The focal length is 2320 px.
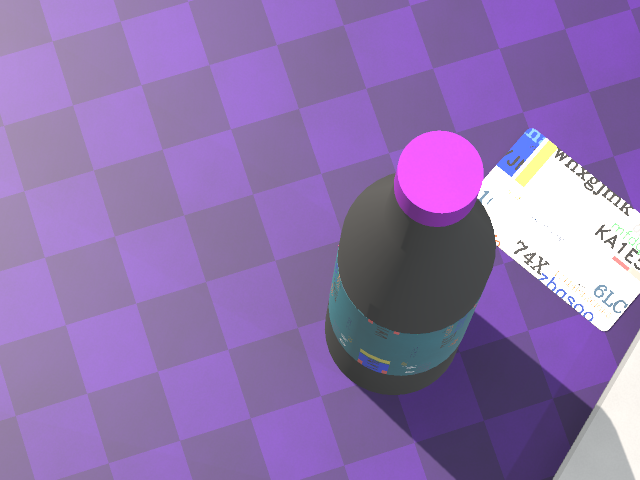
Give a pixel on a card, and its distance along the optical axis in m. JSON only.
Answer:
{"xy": [565, 228], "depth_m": 1.039}

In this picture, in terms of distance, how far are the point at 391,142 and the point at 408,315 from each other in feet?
0.60

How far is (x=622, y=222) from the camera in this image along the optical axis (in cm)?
104.1

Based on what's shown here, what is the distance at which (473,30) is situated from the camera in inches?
41.90

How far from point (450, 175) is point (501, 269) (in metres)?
0.24

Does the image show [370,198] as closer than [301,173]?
Yes

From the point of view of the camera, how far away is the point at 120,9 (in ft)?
3.48

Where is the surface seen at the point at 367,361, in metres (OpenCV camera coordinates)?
(0.020, 0.051, 0.968)

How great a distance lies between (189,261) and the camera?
3.375 ft

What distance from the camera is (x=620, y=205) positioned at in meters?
1.04

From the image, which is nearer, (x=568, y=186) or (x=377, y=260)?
(x=377, y=260)

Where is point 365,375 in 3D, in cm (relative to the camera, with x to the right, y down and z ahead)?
(1.9, 5.8, 99.3)

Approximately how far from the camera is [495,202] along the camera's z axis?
1041 millimetres

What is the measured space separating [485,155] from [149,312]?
0.550 ft

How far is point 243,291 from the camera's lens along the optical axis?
1026 mm

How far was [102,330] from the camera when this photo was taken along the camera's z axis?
1.02m

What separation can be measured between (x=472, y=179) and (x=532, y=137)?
0.832ft
